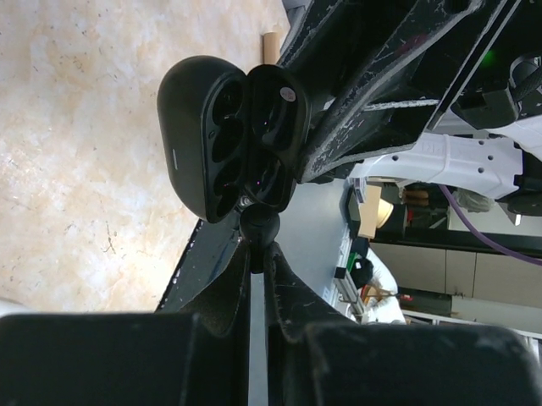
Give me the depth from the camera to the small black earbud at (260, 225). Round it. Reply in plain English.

I'd estimate 14 cm.

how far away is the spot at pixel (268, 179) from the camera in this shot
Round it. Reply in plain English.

I'd say 14 cm.

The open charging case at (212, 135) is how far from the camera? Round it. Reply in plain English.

The open charging case at (212, 135) sits about 11 cm away.

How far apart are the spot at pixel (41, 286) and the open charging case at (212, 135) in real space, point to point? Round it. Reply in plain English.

Approximately 24 cm.

